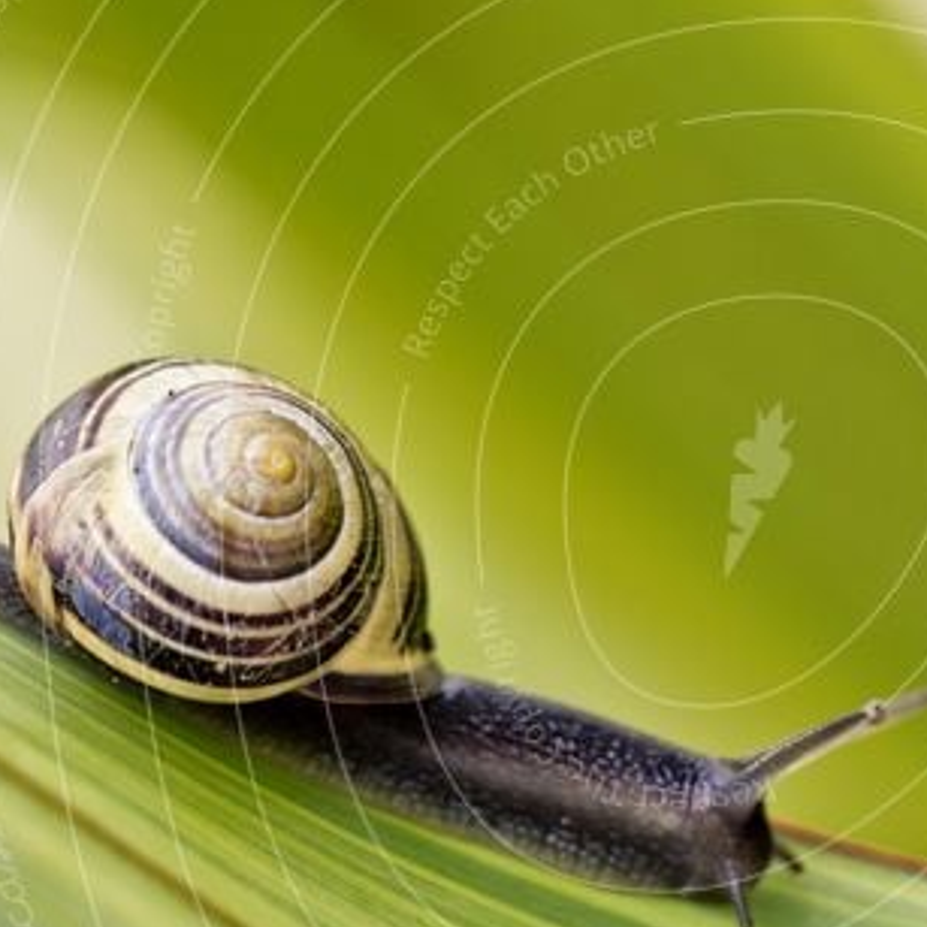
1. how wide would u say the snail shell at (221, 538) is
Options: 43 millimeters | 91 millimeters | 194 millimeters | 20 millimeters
20 millimeters
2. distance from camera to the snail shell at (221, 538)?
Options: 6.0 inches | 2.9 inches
6.0 inches
